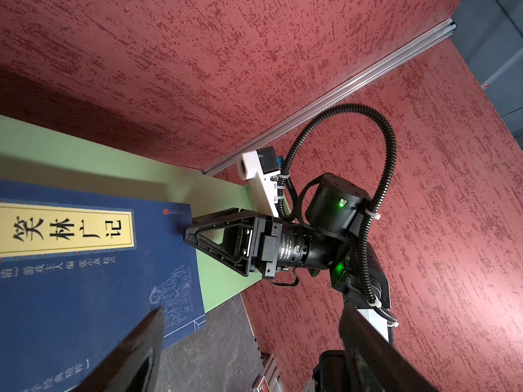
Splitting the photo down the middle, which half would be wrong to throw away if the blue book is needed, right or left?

Left

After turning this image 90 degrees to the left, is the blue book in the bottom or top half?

Bottom

